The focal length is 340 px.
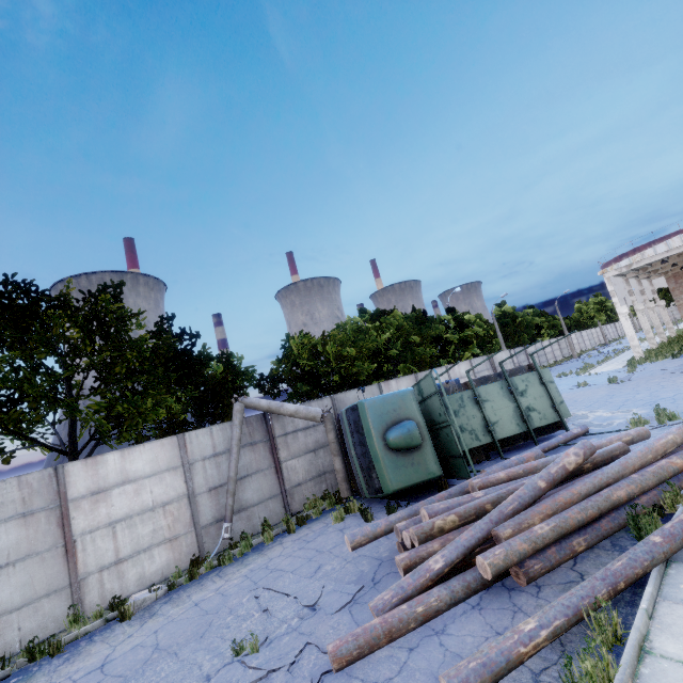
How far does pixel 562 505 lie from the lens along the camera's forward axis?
20.4 feet

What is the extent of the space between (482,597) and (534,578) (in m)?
0.85

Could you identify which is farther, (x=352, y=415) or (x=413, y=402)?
(x=352, y=415)

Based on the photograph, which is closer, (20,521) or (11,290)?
(20,521)

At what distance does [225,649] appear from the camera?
582 centimetres

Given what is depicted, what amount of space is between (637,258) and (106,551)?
124ft

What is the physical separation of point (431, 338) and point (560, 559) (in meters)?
18.6

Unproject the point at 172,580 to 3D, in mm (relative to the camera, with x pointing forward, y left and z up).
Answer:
(9086, 4500, -6346)

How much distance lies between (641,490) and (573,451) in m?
1.20

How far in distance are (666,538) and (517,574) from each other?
222cm

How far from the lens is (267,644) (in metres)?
5.68

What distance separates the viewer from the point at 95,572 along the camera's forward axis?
8578 mm

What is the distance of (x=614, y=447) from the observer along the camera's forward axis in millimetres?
7766

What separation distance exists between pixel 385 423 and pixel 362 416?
2.49ft

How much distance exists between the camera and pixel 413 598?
17.9 feet

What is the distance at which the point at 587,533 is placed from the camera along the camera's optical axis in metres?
5.94

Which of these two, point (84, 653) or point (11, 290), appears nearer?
point (84, 653)

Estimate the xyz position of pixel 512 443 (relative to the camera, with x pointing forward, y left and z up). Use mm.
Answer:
(12742, -6391, -3803)

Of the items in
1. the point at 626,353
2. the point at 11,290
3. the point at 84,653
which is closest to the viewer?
the point at 84,653

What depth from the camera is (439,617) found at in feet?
17.2

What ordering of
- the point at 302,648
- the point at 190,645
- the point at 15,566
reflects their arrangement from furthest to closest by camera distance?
the point at 15,566
the point at 190,645
the point at 302,648

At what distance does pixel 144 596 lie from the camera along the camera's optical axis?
820 cm

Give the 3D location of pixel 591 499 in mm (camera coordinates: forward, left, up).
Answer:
(6219, -4557, -2886)
